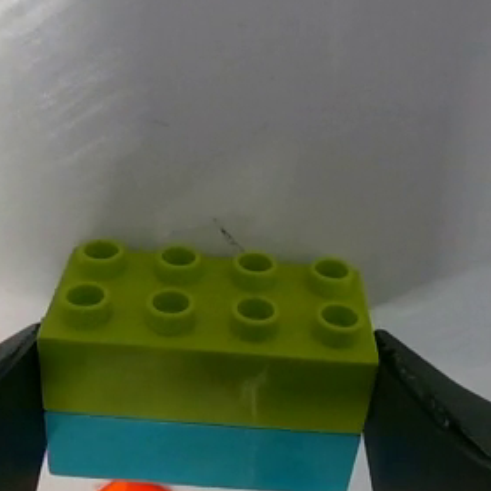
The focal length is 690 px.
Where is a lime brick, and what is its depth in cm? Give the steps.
Location: (173, 333)
Edges: (43, 323), (375, 348)
Span in pixels = √((375 - 43)² + (348 - 323)²) = 333 px
Physical span ≈ 6.3 cm
Distance from the camera = focal length × physical span / span in pixels = 690 × 6.3 / 333 = 13.1 cm
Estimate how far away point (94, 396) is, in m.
0.134
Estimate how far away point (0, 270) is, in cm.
15.7
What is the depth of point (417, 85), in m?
0.130
